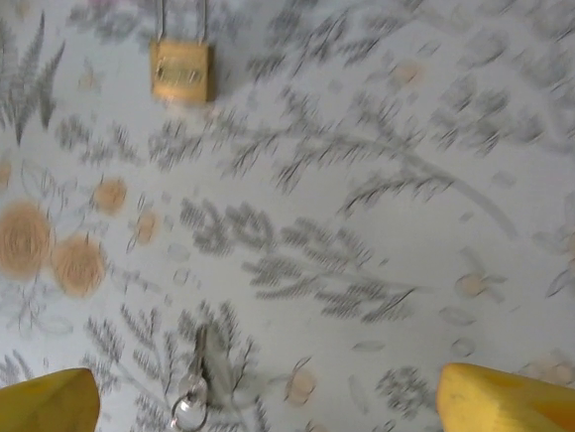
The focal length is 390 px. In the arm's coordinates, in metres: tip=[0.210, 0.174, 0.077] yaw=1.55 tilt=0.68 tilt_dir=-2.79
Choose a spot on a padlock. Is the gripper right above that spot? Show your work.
Padlock: at (182, 74)
Where the gripper would land: (312, 356)
Gap right in the image ~ -0.049 m
Gap up in the image ~ 0.121 m
Image right, in the arm's axes = (cos(yaw), sin(yaw)) = (cos(1.55), sin(1.55)) = (0.021, 1.000)
Image up, in the arm's axes = (-sin(yaw), cos(yaw)) = (-1.000, 0.021)
Move = gap right * image right + gap up * image up = -0.049 * (0.021, 1.000) + 0.121 * (-1.000, 0.021) = (-0.122, -0.046) m
Target = tip + move = (0.210, 0.174) + (-0.122, -0.046) = (0.088, 0.128) m
Length of the move = sqrt((-0.122)**2 + (-0.046)**2) = 0.130 m
Lined up (within 0.02 m)? 0.130 >= 0.02, so no
